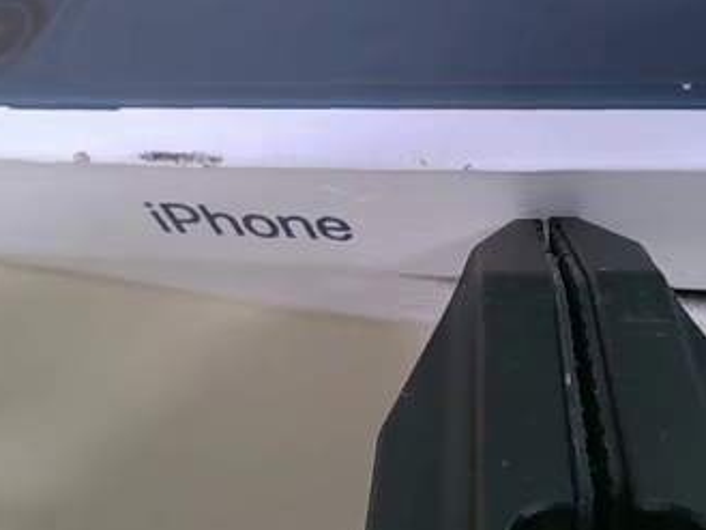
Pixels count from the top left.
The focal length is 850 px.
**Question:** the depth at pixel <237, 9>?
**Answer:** ~11.5 centimeters

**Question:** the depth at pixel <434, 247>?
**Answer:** ~10.8 centimeters

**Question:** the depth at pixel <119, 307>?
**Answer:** ~15.5 centimeters

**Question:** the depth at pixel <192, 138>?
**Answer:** ~10.5 centimeters

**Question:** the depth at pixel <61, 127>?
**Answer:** ~11.3 centimeters

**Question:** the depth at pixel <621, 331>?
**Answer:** ~7.0 centimeters

